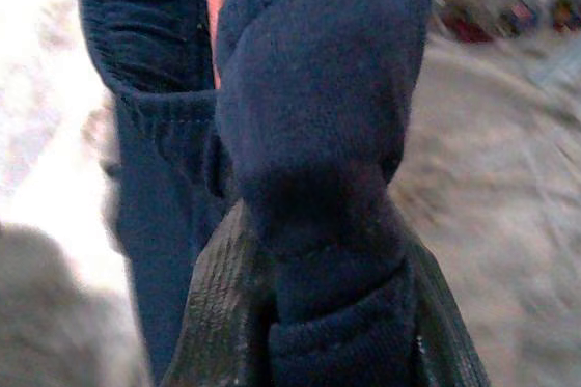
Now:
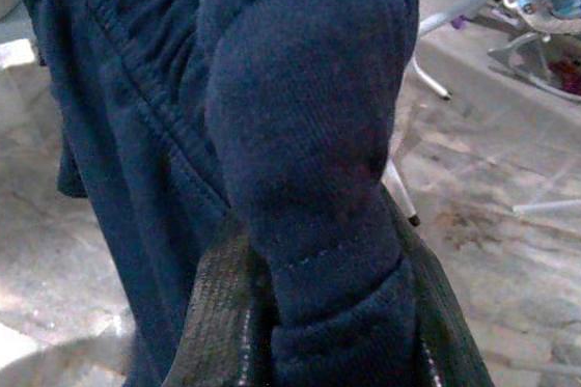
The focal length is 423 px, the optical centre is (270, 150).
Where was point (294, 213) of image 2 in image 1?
moved
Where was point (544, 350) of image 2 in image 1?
[516, 305]
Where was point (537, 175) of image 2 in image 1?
[463, 133]
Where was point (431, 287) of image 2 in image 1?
on the gripper
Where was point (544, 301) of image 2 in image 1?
[503, 256]
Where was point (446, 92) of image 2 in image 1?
hidden
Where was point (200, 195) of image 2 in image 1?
moved
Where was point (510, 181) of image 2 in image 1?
[442, 146]
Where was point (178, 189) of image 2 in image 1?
moved
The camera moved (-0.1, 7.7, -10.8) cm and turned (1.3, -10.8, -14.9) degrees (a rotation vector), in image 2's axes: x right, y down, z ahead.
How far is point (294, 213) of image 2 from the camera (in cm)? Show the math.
In image 1: it moved, so can't triangulate
Depth by eye ≈ 5.6 cm
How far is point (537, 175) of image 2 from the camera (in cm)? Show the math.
In image 1: (463, 133)
Lens distortion: small
Without the rotation = (463, 133) rotated by (-1.3, 10.8, 14.9) degrees = (565, 208)
Disparity in y = 208 − 175 = 33 px
Pixels from centre = 208 − 150 = 58 px
Depth = (focal length × move down − pixels from centre × move ahead) ÷ disparity = (423 × 7.7 − 58 × (-10.8)) ÷ 33 = (3257.1 − (-626.4)) ÷ 33 = 3883.5 ÷ 33 = 117.7 cm
